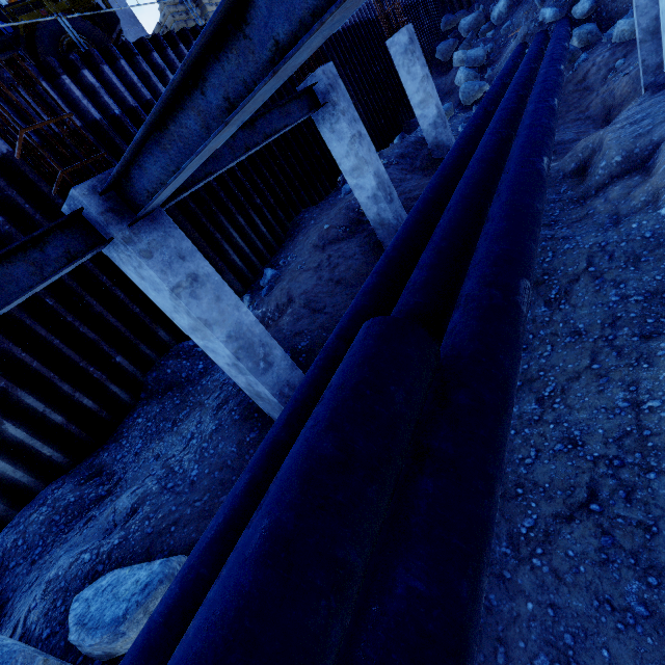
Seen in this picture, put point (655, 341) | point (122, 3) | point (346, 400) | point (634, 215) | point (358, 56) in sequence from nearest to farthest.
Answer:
point (346, 400)
point (655, 341)
point (634, 215)
point (358, 56)
point (122, 3)

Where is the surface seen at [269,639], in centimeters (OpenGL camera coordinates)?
(-26, -125, -135)

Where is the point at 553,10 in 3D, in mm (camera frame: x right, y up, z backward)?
(9785, 14251, -14734)

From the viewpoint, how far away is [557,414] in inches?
160

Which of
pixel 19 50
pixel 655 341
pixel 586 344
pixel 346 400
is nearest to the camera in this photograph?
pixel 346 400

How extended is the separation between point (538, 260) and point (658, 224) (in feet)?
5.17

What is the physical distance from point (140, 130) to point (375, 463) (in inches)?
113

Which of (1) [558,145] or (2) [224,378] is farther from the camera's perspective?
(1) [558,145]

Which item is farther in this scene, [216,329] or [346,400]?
[216,329]

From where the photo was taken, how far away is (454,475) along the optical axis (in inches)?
82.0

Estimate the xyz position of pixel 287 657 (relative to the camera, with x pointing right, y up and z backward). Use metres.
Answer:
(-0.18, -1.31, -1.34)

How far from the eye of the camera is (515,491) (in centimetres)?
352

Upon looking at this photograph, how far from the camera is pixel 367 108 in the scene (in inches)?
618

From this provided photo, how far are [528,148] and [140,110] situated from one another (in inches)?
337

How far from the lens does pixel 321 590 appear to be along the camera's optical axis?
1489 millimetres

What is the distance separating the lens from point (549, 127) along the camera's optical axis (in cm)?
599

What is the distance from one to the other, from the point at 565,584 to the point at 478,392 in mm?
1854

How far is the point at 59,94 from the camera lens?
7004 millimetres

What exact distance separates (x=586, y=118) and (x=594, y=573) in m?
13.0

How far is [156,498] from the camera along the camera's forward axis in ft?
16.4

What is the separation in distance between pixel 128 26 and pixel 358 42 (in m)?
29.8

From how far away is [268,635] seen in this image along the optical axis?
1361 millimetres

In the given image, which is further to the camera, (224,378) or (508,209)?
(224,378)
